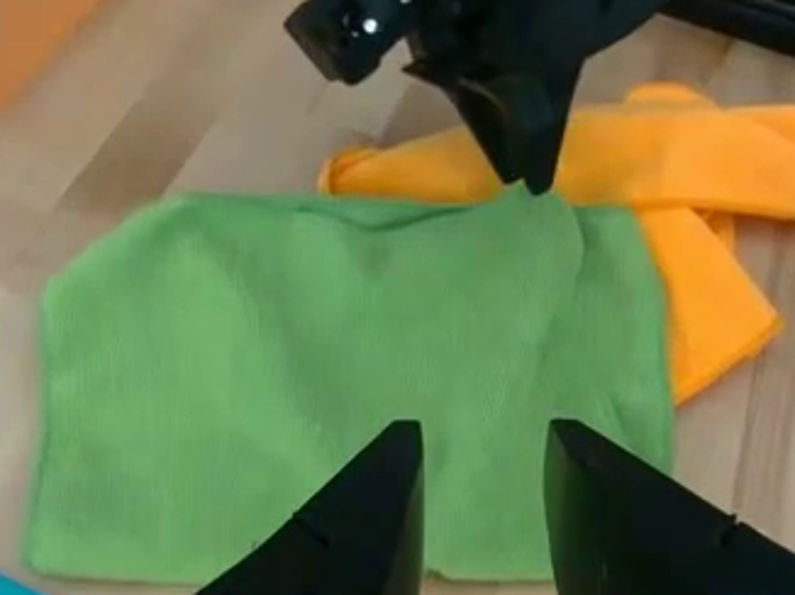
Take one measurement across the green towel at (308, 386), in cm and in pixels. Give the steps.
Real size ~ 29.8 cm
Edge pixels: (43, 388), (668, 384)
Size in pixels = sqrt((668 - 43)**2 + (388 - 384)**2) = 625 px
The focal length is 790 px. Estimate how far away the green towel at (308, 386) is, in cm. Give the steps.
Depth = focal length * real size / size in pixels = 790 * 29.8 / 625 = 37.7 cm
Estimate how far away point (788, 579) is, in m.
0.064
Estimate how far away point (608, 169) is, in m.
0.421
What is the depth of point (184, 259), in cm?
38.5
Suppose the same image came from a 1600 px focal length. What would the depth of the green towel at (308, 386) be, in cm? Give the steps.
Depth = focal length * real size / size in pixels = 1600 * 29.8 / 625 = 76.3 cm
